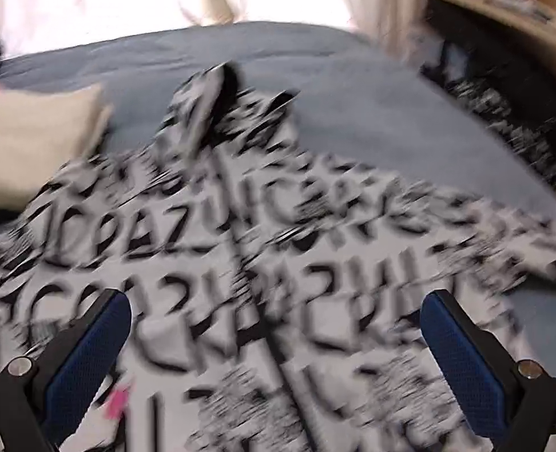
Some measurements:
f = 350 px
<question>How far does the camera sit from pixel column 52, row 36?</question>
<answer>Around 98 centimetres.</answer>
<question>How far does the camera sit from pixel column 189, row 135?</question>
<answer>Around 52 centimetres.</answer>
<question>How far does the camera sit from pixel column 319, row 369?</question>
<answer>Around 30 centimetres.</answer>
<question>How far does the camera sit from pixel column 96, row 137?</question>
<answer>Around 53 centimetres.</answer>
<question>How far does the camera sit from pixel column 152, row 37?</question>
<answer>Around 104 centimetres.</answer>
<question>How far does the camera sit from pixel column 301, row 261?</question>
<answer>Around 42 centimetres.</answer>
